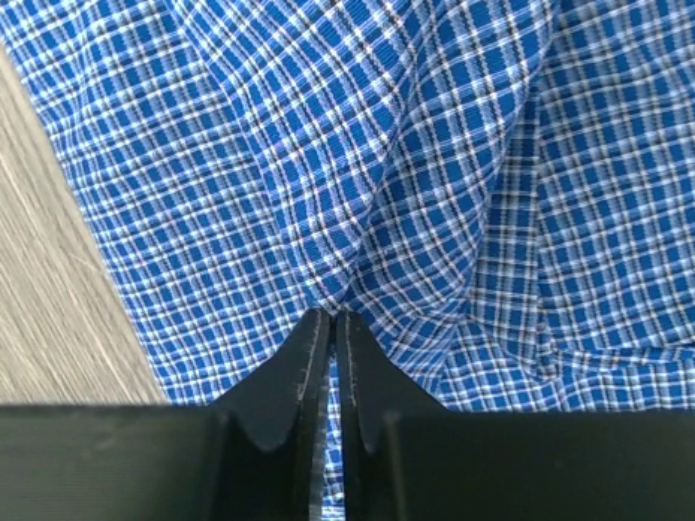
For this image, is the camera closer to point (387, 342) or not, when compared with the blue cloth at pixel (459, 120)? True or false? false
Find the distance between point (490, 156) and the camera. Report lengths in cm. about 14.7cm
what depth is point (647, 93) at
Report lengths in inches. about 5.9in
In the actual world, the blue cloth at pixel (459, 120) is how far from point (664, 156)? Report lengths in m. about 0.059m
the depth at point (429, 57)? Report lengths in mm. about 136mm
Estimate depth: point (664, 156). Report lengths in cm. about 15.6cm
